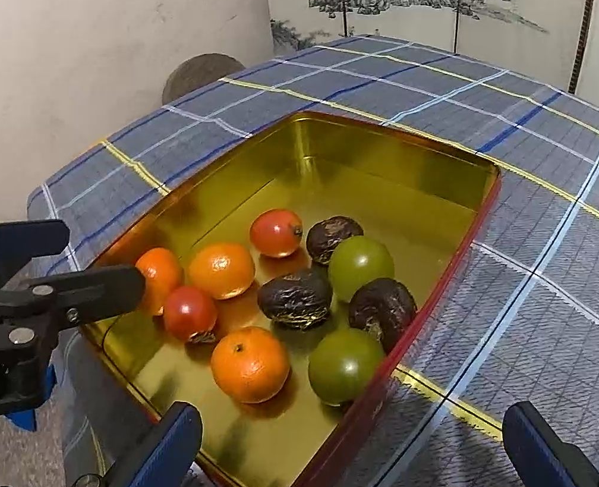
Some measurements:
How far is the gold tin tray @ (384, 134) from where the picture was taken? Somewhere near 260 millimetres.
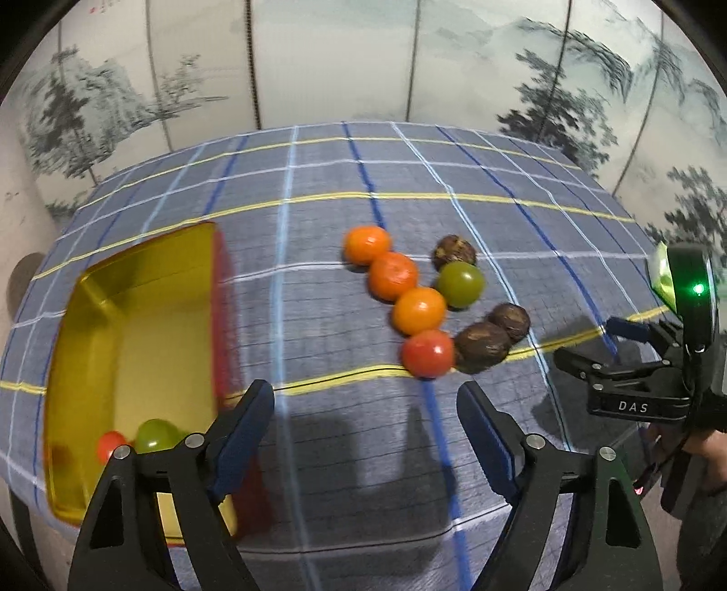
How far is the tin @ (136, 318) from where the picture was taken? Somewhere near 199 millimetres.
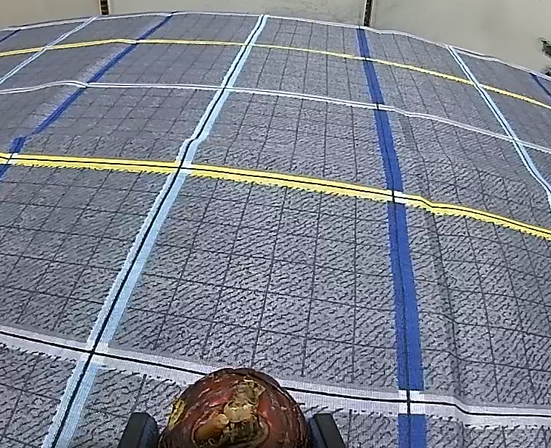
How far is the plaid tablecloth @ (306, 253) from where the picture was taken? Somewhere near 177 millimetres.
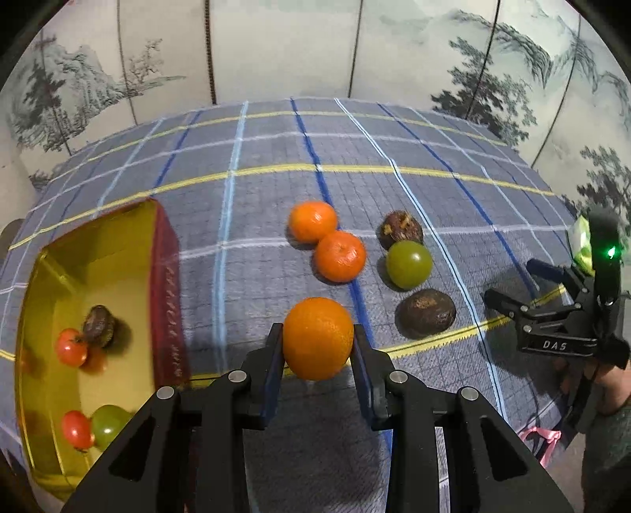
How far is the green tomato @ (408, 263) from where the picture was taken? Somewhere near 166 millimetres.
